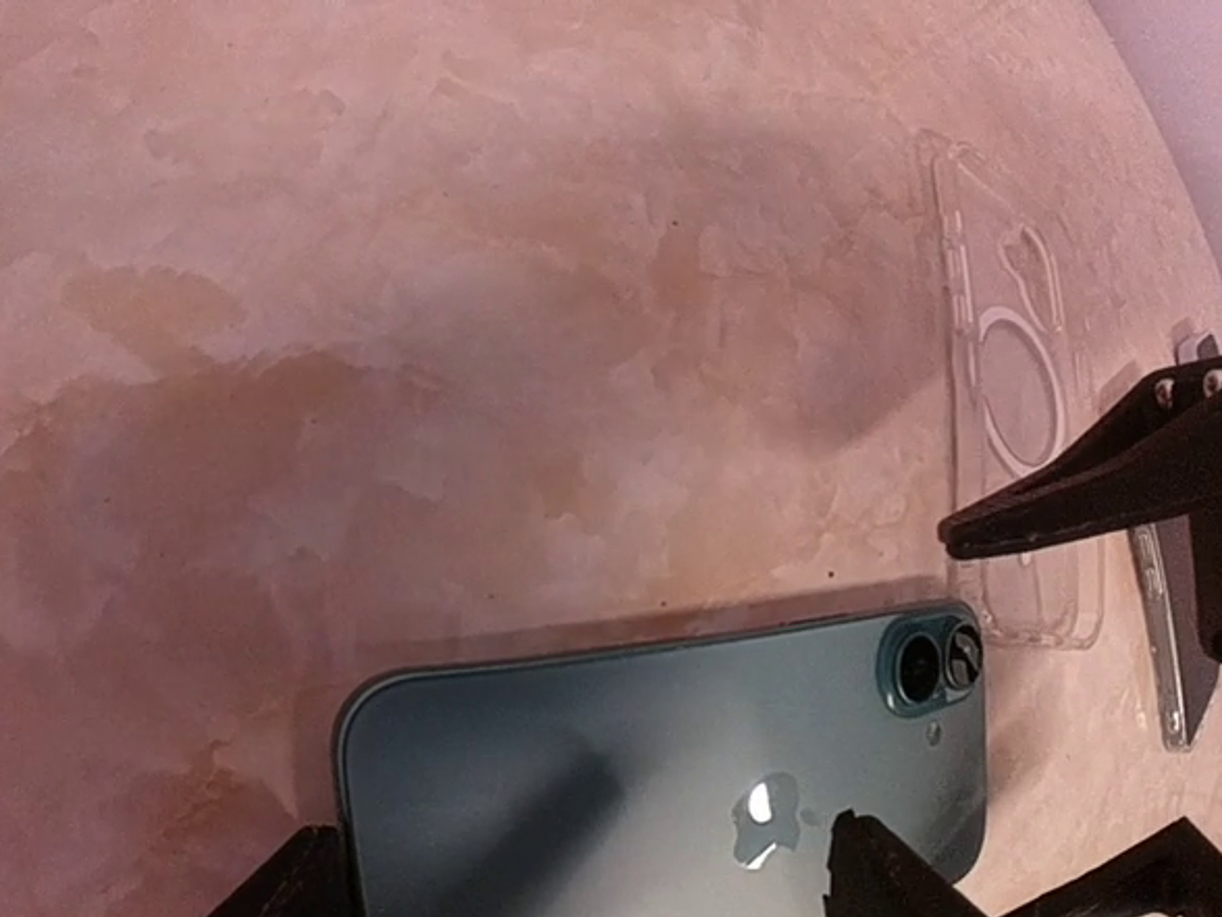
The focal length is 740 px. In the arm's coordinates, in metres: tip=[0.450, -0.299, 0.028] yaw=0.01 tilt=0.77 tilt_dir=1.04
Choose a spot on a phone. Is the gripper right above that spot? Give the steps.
Phone: at (601, 822)
Where the gripper would land: (549, 842)
Error right in the image ≈ 0.009 m
Error up in the image ≈ 0.002 m
Image right, in the arm's axes = (cos(yaw), sin(yaw)) = (cos(0.01), sin(0.01)) = (1.000, 0.010)
Image up, in the arm's axes = (-sin(yaw), cos(yaw)) = (-0.010, 1.000)
Move = error right × image right + error up × image up = 0.009 × (1.000, 0.010) + 0.002 × (-0.010, 1.000) = (0.009, 0.002) m
Goal = tip + move = (0.450, -0.299) + (0.009, 0.002) = (0.459, -0.297) m
Length of the move = √(0.009² + 0.002²) = 0.009 m
Lined up (within 0.02 m)? 0.009 < 0.02, so yes
